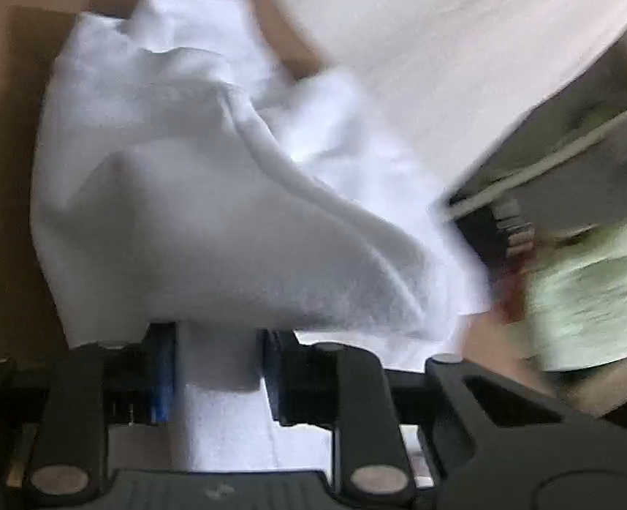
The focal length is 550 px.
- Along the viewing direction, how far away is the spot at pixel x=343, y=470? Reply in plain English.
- Around 0.069 m.
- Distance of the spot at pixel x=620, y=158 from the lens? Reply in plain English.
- The depth is 0.920 m.
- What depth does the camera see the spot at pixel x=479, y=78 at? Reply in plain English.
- 0.801 m or so.
